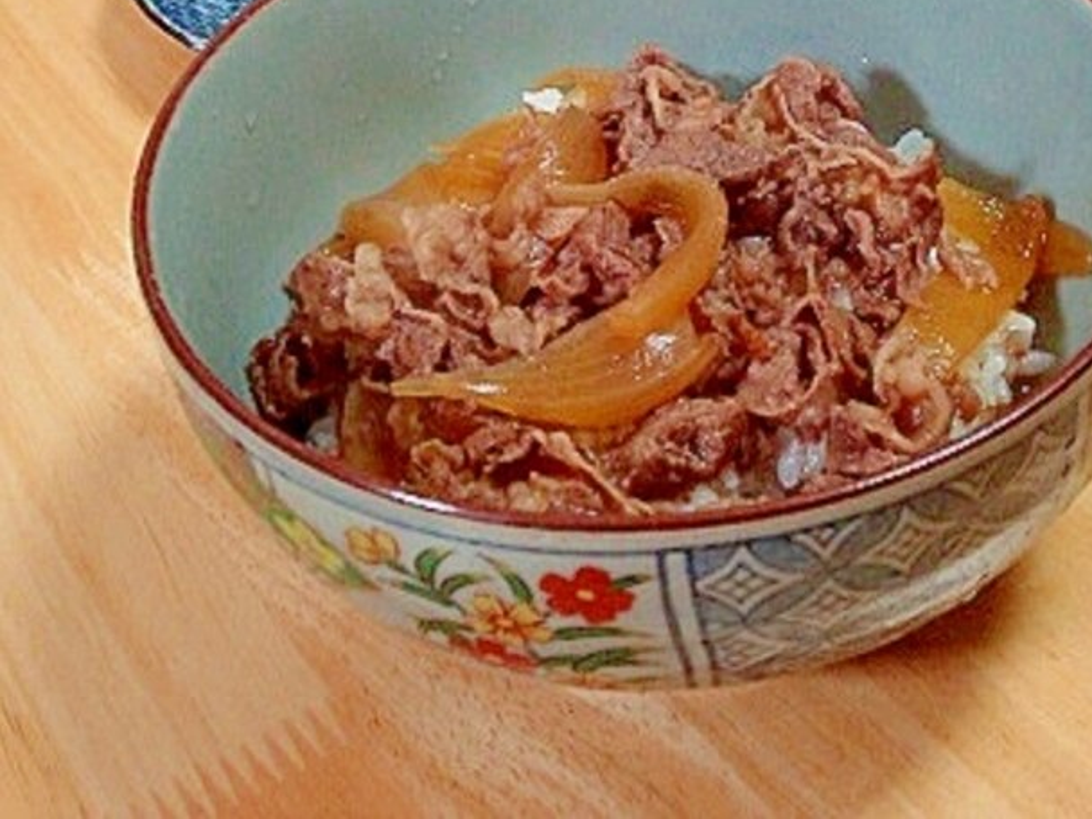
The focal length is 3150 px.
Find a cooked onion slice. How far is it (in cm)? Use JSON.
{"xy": [620, 333], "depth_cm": 44.8}
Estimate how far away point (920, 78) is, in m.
0.506
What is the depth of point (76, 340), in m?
0.538
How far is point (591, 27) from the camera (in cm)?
52.4
